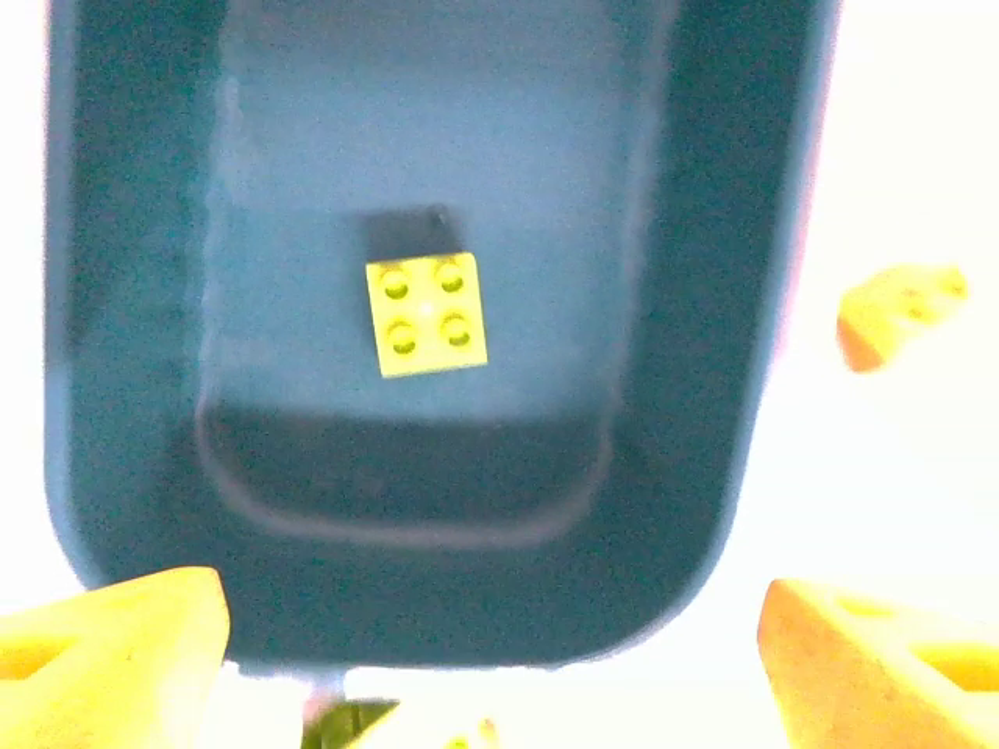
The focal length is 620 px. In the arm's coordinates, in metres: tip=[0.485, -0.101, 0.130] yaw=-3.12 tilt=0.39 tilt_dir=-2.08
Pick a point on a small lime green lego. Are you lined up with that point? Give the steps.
Small lime green lego: at (425, 297)
Where the gripper would land: (424, 441)
Offset right in the picture ~ -0.001 m
Offset up in the picture ~ 0.047 m
Picture right, in the arm's axes = (cos(yaw), sin(yaw)) = (cos(-3.12), sin(-3.12)) = (-1.000, -0.022)
Picture up, in the arm's axes = (-sin(yaw), cos(yaw)) = (0.022, -1.000)
Move = offset right * picture right + offset up * picture up = -0.001 * (-1.000, -0.022) + 0.047 * (0.022, -1.000) = (0.002, -0.047) m
New position = tip + move = (0.485, -0.101) + (0.002, -0.047) = (0.487, -0.148) m
Distance to move = sqrt(0.002**2 + (-0.047)**2) = 0.047 m
Lined up (within 0.02 m)? 0.047 >= 0.02, so no
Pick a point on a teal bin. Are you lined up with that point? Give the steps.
Teal bin: at (525, 507)
Where the gripper would land: (424, 441)
Offset right in the picture ~ 0.034 m
Offset up in the picture ~ -0.025 m
Picture right, in the arm's axes = (cos(yaw), sin(yaw)) = (cos(-3.12), sin(-3.12)) = (-1.000, -0.022)
Picture up, in the arm's axes = (-sin(yaw), cos(yaw)) = (0.022, -1.000)
Move = offset right * picture right + offset up * picture up = 0.034 * (-1.000, -0.022) + (-0.025) * (0.022, -1.000) = (-0.035, 0.024) m
New position = tip + move = (0.485, -0.101) + (-0.035, 0.024) = (0.450, -0.077) m
Distance to move = sqrt((-0.035)**2 + 0.024**2) = 0.042 m
Lined up (within 0.02 m)? 0.042 >= 0.02, so no
